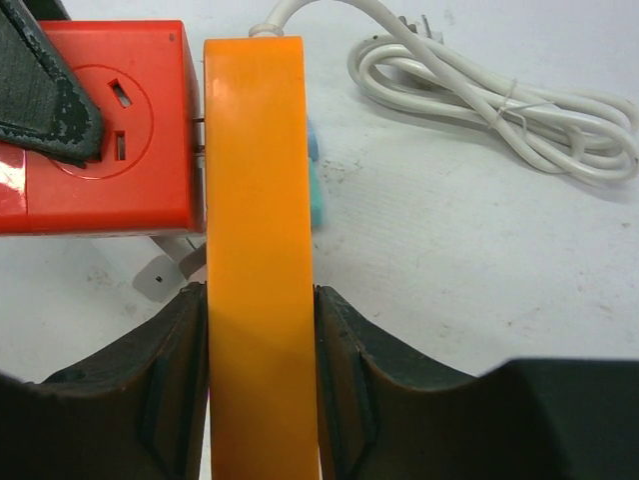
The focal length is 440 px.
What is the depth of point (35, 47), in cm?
10.9
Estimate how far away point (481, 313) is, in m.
0.247
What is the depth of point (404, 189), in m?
0.286
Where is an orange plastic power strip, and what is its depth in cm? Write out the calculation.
Location: (256, 127)
Edges: (208, 261), (311, 258)
Size in the image = √((311 − 208)² + (261 − 258)²) = 103 px
Physical size ≈ 3.0 cm
Depth = focal length × physical size ÷ size in the image = 440 × 3.0 ÷ 103 = 12.8 cm
